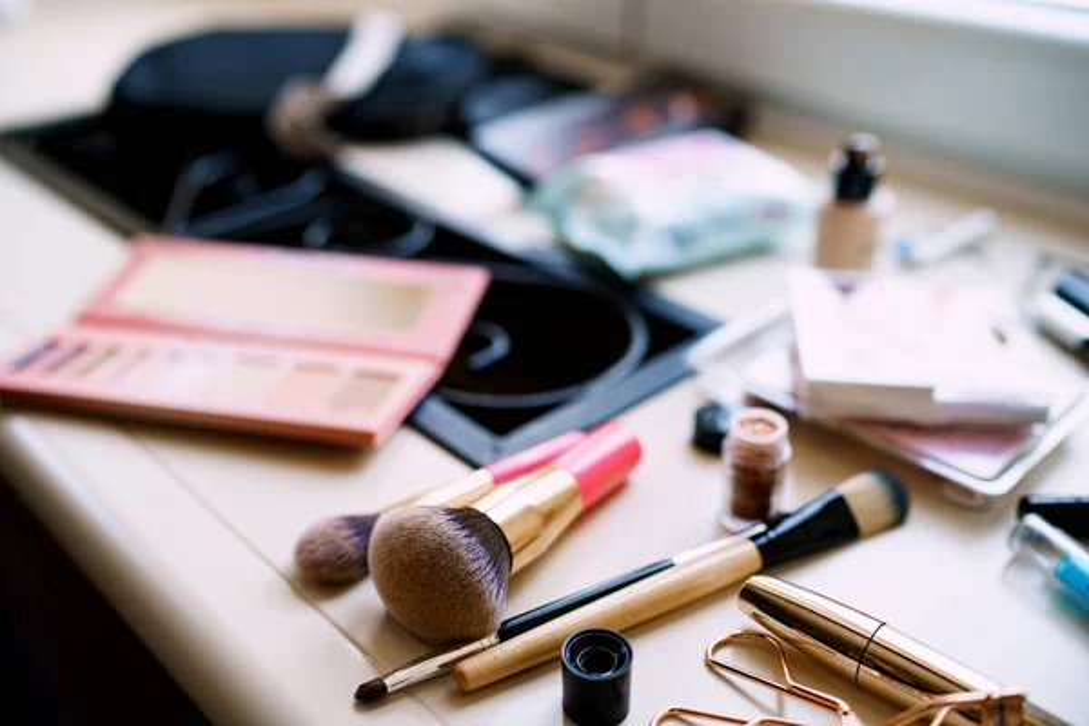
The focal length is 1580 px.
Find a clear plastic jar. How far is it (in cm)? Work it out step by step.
Position in the image: (754, 467)
Edges: (743, 529), (765, 409)
Apparent size = √((765 - 743)² + (529 - 409)²) = 122 px
Physical size ≈ 4.1 cm
Distance from the camera = focal length × physical size / apparent size = 1580 × 4.1 / 122 = 53.1 cm
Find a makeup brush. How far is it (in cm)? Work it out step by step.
Position in the image: (705, 572)
Edges: (454, 677), (904, 489)
Apparent size = √((904 - 454)² + (677 - 489)²) = 488 px
Physical size ≈ 15.7 cm
Distance from the camera = focal length × physical size / apparent size = 1580 × 15.7 / 488 = 50.8 cm
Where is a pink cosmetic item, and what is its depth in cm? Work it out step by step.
Position in the image: (354, 532)
Edges: (296, 565), (583, 434)
Apparent size = √((583 - 296)² + (565 - 434)²) = 315 px
Physical size ≈ 10.3 cm
Distance from the camera = focal length × physical size / apparent size = 1580 × 10.3 / 315 = 51.7 cm
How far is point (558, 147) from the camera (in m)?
0.78
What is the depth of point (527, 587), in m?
0.51
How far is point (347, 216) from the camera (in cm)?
75.9
